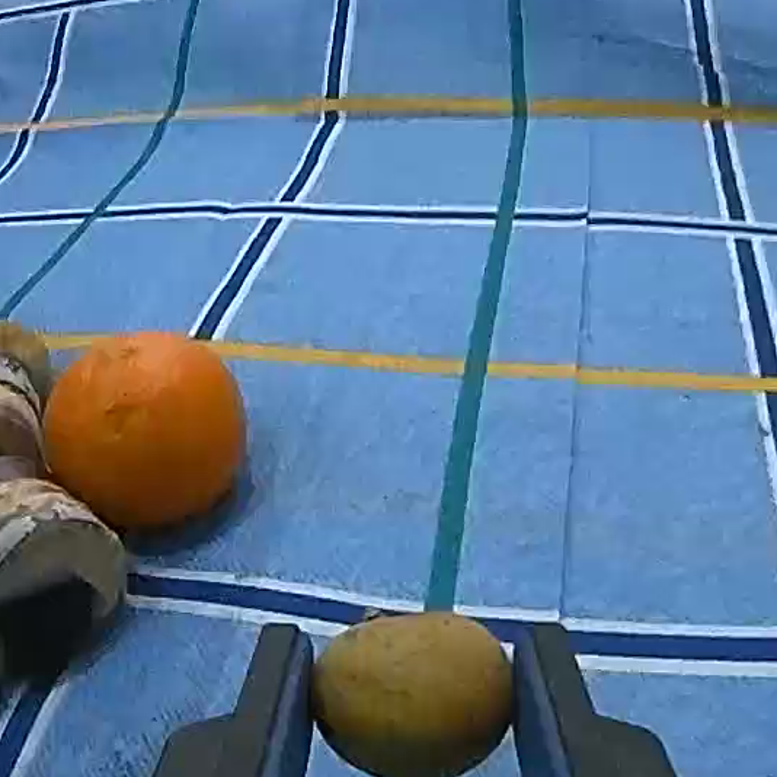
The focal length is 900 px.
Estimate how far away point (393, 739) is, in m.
0.107
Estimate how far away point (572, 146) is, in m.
0.316
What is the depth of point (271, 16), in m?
0.375
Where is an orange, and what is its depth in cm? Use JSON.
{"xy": [147, 432], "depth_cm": 18.1}
